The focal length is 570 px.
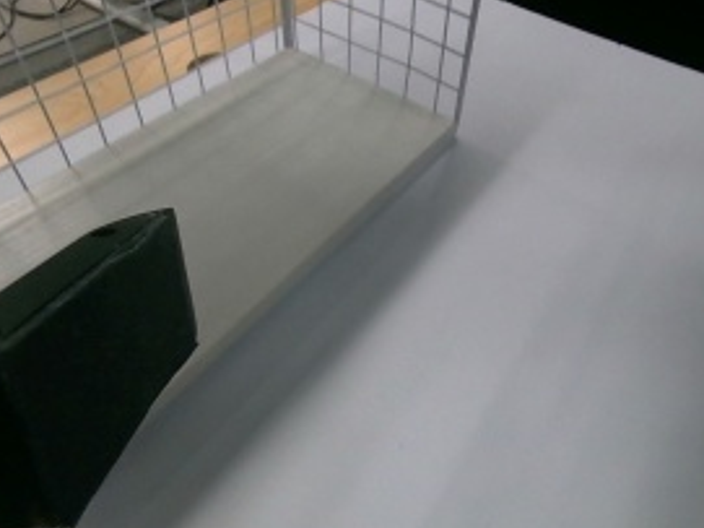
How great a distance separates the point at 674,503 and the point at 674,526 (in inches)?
0.40

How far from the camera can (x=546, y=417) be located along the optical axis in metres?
0.26

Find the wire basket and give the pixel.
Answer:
(370, 11)

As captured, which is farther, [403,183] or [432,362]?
[403,183]

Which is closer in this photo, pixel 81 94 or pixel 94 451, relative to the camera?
pixel 94 451

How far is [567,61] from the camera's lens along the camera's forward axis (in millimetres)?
472

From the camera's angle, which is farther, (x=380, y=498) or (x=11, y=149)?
(x=11, y=149)

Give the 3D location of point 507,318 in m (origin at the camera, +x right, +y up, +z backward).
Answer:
(0.084, -0.029, -0.295)

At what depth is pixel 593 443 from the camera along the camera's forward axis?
24.9 cm

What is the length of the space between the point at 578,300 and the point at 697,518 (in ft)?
0.39

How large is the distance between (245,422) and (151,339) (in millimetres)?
189

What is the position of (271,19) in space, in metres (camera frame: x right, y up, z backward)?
(-0.074, 0.228, -0.531)

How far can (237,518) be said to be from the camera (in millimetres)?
233

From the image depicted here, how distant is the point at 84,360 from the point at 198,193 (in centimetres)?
27.5

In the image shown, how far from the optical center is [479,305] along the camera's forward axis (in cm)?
30.1

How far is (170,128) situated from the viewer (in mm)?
375

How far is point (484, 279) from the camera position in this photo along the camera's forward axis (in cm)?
31.3

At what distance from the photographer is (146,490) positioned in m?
0.24
